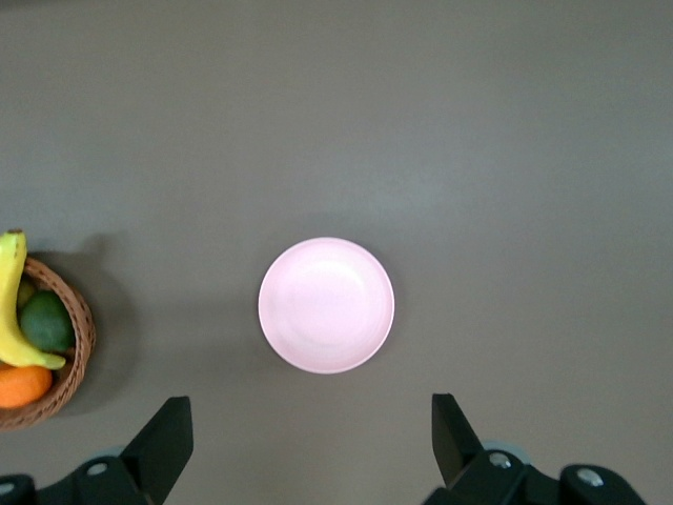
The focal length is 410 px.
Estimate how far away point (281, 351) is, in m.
0.596
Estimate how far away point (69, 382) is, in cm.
54.6
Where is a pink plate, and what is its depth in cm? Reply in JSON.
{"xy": [325, 305], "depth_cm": 60.5}
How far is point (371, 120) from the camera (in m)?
0.601
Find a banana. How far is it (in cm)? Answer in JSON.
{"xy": [11, 306], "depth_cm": 52.4}
